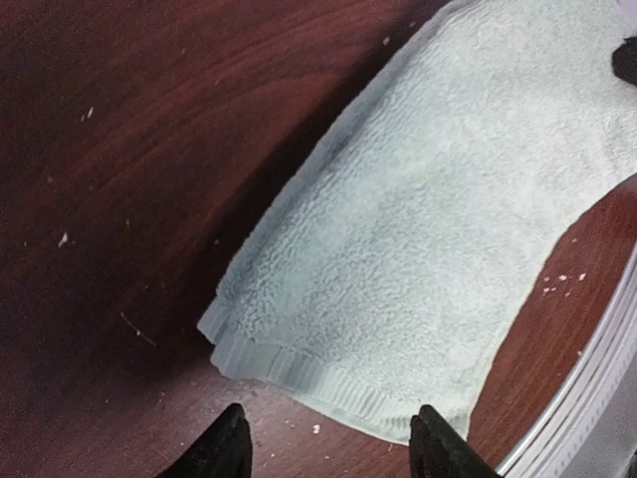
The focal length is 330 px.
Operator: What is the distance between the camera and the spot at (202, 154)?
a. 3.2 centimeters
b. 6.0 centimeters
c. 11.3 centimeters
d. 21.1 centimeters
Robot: c.
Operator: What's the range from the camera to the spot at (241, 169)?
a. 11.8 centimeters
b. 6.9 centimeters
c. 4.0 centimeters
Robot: a.
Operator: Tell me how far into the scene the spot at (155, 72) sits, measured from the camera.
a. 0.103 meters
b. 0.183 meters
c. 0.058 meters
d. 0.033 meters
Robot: a.
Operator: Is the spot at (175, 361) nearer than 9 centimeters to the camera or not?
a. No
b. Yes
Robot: a.
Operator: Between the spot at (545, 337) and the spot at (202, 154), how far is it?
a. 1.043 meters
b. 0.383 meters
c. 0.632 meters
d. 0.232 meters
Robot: d.
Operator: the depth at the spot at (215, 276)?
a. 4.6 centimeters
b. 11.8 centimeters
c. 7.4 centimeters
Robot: b.
